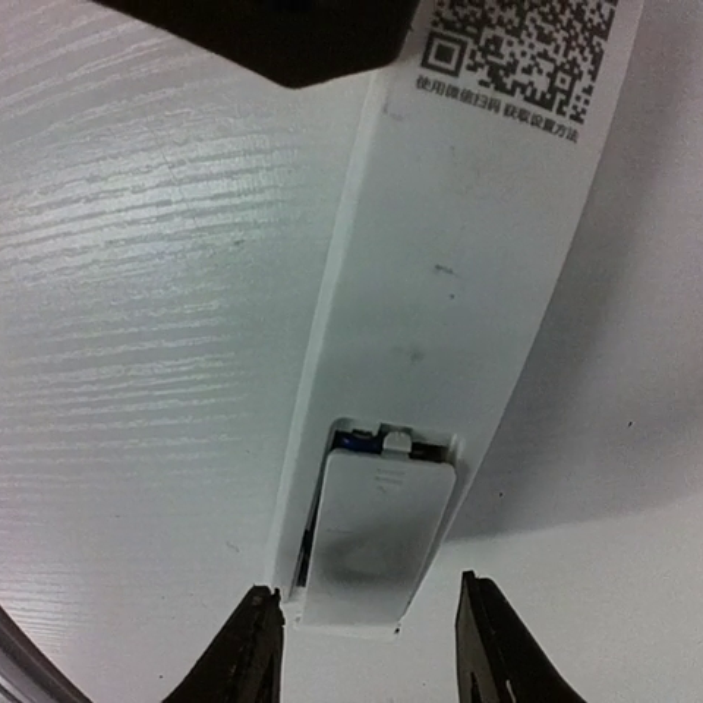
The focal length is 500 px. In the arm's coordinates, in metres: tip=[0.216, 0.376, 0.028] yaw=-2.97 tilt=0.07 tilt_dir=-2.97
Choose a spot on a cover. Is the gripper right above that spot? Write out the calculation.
Cover: pixel (377, 527)
Spot straight below the gripper: (365, 574)
Error right in the image ~ 0.003 m
Error up in the image ~ 0.015 m
Image right, in the arm's axes = (cos(yaw), sin(yaw)) = (cos(-2.97), sin(-2.97)) = (-0.985, -0.171)
Image up, in the arm's axes = (-sin(yaw), cos(yaw)) = (0.171, -0.985)
Move = error right * image right + error up * image up = 0.003 * (-0.985, -0.171) + 0.015 * (0.171, -0.985) = (0.000, -0.015) m
Target = tip + move = (0.216, 0.376) + (0.000, -0.015) = (0.216, 0.361) m
Length of the move = sqrt(0.000**2 + (-0.015)**2) = 0.015 m
Lined up (within 0.02 m)? 0.015 < 0.02, so yes
